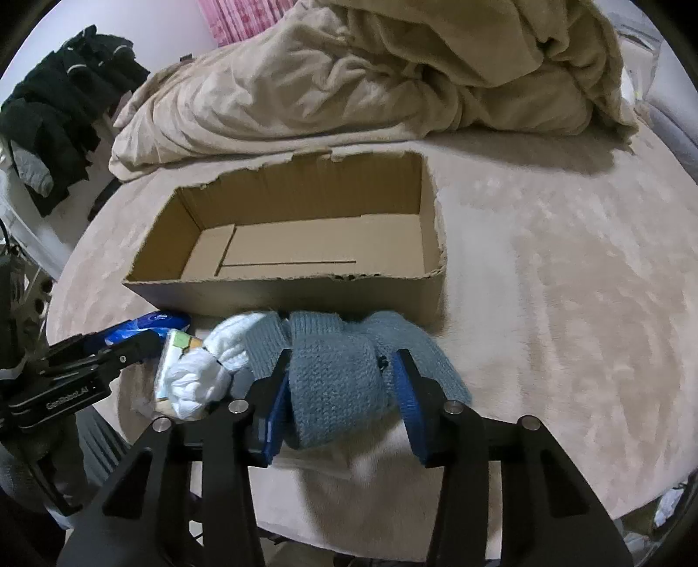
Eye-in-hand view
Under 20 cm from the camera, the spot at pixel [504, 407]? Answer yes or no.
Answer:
yes
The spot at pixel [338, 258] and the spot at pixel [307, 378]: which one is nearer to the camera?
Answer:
The spot at pixel [307, 378] is closest.
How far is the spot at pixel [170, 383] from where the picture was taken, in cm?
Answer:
That's 13.3 cm.
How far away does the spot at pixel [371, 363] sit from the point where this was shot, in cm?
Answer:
Depth: 11.7 cm.
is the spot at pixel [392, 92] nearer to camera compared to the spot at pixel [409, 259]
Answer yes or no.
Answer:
no
